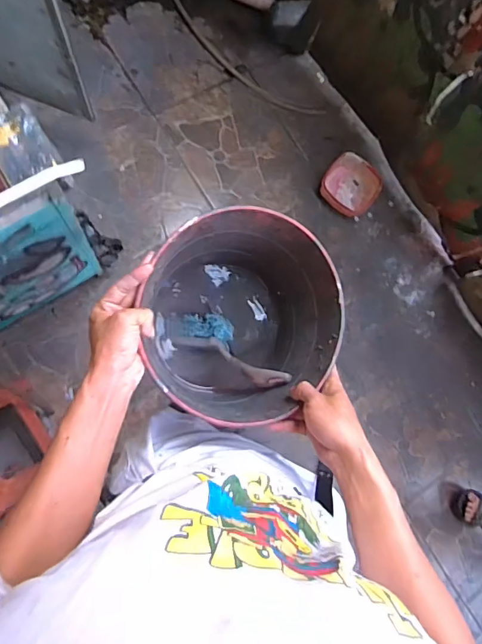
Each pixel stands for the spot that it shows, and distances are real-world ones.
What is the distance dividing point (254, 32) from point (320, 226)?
75.2 cm

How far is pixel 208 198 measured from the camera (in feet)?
5.319

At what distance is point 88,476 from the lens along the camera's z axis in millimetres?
464

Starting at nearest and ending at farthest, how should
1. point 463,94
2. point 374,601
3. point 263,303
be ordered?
point 374,601, point 263,303, point 463,94

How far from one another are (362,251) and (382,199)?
8.82 inches

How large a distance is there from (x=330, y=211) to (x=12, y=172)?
46.61 inches

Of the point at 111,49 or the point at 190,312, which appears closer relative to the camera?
the point at 190,312

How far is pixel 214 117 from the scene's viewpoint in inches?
64.47

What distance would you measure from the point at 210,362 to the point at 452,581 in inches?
55.57

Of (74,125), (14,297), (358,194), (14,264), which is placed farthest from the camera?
(358,194)

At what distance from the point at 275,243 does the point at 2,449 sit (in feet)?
3.318

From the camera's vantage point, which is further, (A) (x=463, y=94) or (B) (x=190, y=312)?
(A) (x=463, y=94)

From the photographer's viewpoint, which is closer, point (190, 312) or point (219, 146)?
point (190, 312)

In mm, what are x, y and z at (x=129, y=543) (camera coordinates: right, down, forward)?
(-66, 131, 272)

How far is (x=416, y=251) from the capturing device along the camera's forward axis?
1.724m

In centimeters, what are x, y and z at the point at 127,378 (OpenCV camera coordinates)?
(-12.4, 6.2, 50.5)

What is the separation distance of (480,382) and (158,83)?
1580mm

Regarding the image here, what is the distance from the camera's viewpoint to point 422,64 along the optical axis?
4.388 feet

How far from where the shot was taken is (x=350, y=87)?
5.453 feet

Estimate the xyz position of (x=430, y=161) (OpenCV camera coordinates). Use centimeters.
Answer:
(61.8, -52.4, 150.6)

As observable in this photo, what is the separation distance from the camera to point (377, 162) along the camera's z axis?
5.680 ft

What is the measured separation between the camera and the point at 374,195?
1.699m

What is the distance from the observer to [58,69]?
1224 millimetres
